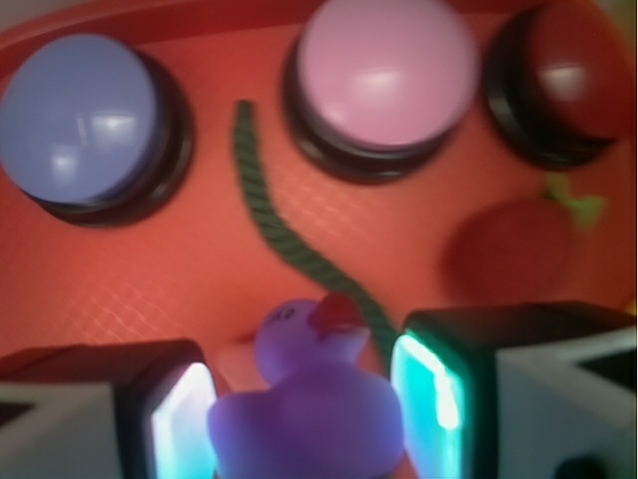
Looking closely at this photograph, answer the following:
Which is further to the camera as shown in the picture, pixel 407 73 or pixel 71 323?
pixel 71 323

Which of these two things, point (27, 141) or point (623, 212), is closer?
point (27, 141)

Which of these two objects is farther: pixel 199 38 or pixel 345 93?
pixel 199 38

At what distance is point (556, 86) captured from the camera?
0.438 feet

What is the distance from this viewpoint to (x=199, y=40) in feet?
0.51

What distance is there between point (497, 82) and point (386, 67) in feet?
0.22

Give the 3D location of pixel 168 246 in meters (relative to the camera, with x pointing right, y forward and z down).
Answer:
(-0.064, 0.157, 0.001)

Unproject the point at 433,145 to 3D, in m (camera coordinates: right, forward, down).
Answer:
(0.056, 0.141, -0.043)

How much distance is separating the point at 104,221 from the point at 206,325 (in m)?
0.07

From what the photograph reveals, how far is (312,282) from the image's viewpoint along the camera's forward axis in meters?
0.16

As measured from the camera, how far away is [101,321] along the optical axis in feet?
0.51

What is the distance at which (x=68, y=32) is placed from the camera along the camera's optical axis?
14.1cm

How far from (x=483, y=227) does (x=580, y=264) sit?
87 mm

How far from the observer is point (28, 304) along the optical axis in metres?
0.15

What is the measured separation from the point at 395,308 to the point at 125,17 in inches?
7.43

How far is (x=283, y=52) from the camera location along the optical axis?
0.520ft

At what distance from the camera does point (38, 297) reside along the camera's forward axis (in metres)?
0.15
